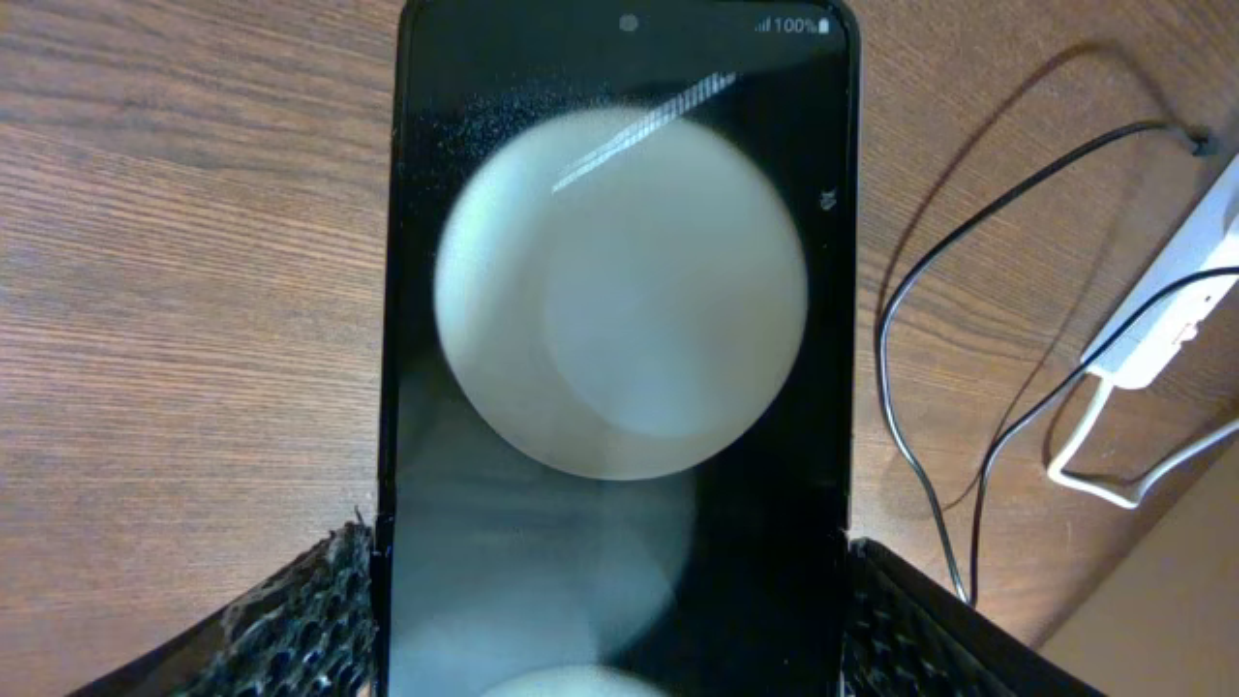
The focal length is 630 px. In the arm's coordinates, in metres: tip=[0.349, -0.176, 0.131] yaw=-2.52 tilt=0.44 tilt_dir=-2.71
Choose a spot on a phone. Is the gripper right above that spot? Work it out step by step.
Phone: at (622, 310)
Where the gripper would land: (613, 572)
Error right in the image ≈ 0.007 m
Error up in the image ≈ 0.038 m
Image right, in the arm's axes = (cos(yaw), sin(yaw)) = (cos(-2.52), sin(-2.52)) = (-0.813, -0.582)
Image up, in the arm's axes = (-sin(yaw), cos(yaw)) = (0.582, -0.813)
Move = error right × image right + error up × image up = 0.007 × (-0.813, -0.582) + 0.038 × (0.582, -0.813) = (0.016, -0.035) m
Goal = tip + move = (0.349, -0.176) + (0.016, -0.035) = (0.365, -0.211) m
Length of the move = √(0.016² + (-0.035)²) = 0.038 m
Lined up (within 0.02 m)? 0.038 ≥ 0.02, so no
